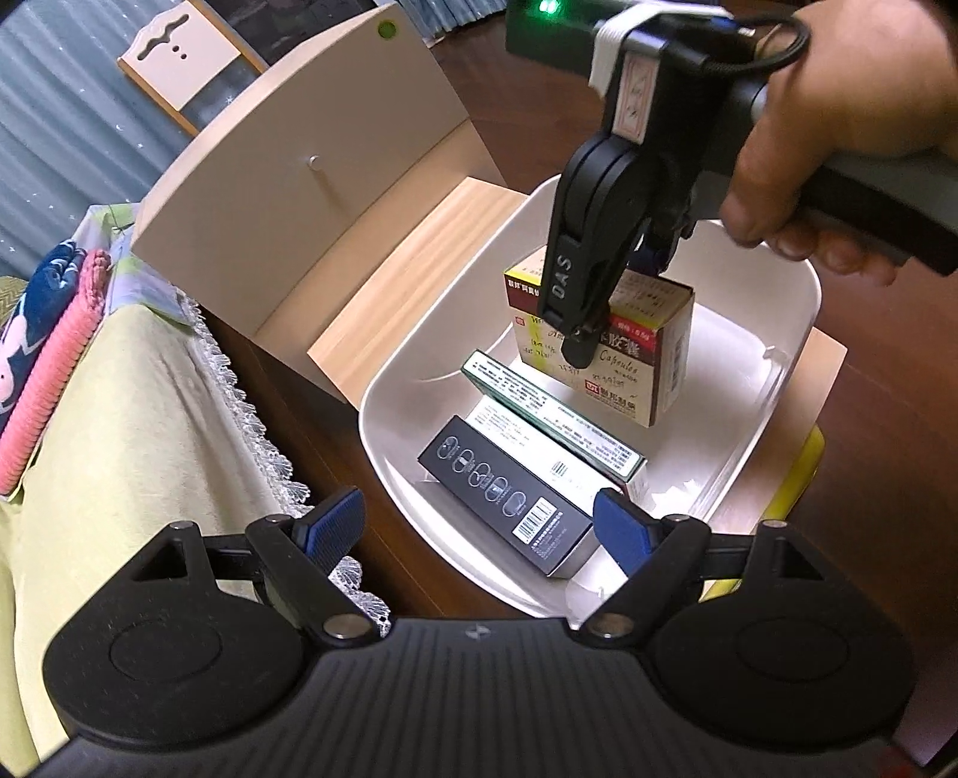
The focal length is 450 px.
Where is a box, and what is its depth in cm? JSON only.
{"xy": [527, 511], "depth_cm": 27.6}
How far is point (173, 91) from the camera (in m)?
1.063
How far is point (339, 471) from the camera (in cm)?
74.3
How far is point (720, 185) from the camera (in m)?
0.144
